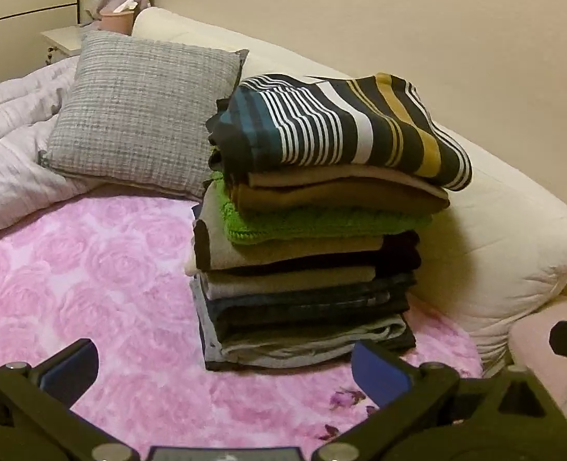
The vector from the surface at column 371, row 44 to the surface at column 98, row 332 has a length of 36.0in.
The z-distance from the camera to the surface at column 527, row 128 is 25.1in.
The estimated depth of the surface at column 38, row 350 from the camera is 20.4in.
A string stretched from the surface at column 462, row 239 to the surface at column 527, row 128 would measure 10.7in.
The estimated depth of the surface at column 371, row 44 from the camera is 36.0in.
